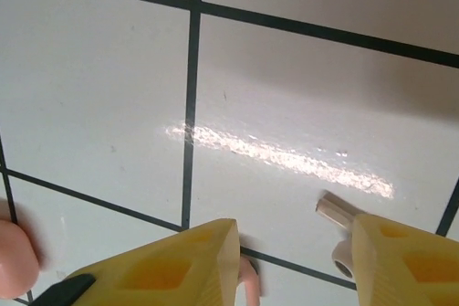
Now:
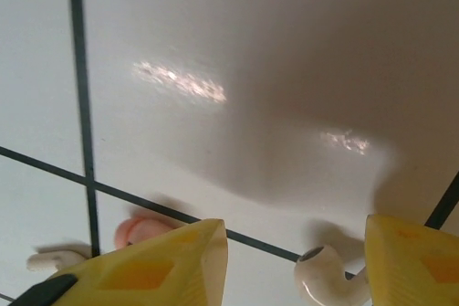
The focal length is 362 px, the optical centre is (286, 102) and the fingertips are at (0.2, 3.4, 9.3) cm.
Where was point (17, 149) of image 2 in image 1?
[133, 208]
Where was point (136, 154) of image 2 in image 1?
[222, 208]
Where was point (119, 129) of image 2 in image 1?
[211, 191]
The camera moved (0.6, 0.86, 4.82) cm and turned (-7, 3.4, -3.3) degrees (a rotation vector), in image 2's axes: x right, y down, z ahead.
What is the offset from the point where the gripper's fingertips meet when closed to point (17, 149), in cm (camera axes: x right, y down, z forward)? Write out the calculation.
In image 1: (133, 208)
Lens distortion: small
With the camera's turn undone = (133, 208) rotated by (7, -3.4, 3.3) degrees = (107, 154)
Shift in x = 107 - 17 = 90 px
Pixels from centre = 107 - 286 = -179 px
Depth = (focal length * move right - pixels from centre * move ahead) / shift = (362 * 0.6 - (-179) * 4.82) / 90 = (217.2 - (-862.78)) / 90 = 1079.98 / 90 = 12.0 cm
Right of the camera = (x - centre x) * depth / focal length = (17 - 286) * 12.0 / 362 = -8.9 cm
Down from the camera = (y - centre y) * depth / focal length = (149 - 102) * 12.0 / 362 = 1.6 cm
From the fingertips = (right, down, depth) - fingertips = (-8.9, 1.6, 12.0) - (0.2, 3.4, 9.3) = (-9.1, -1.8, 2.7) cm
Would the fingertips close on that exact spot? no
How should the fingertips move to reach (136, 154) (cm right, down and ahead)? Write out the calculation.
In image 1: (222, 208)
Lens distortion: small
With the camera's turn undone = (222, 208) rotated by (7, -3.4, 3.3) degrees = (197, 158)
Shift in x = 197 - 136 = 61 px
Pixels from centre = 197 - 286 = -89 px
Depth = (focal length * move right - pixels from centre * move ahead) / shift = (362 * 0.6 - (-89) * 4.82) / 61 = (217.2 - (-428.98)) / 61 = 646.18 / 61 = 10.6 cm
Right of the camera = (x - centre x) * depth / focal length = (136 - 286) * 10.6 / 362 = -4.4 cm
Down from the camera = (y - centre y) * depth / focal length = (154 - 102) * 10.6 / 362 = 1.5 cm
From the fingertips = (right, down, depth) - fingertips = (-4.4, 1.5, 10.6) - (0.2, 3.4, 9.3) = (-4.6, -1.9, 1.3) cm
Would the fingertips close on that exact spot? no
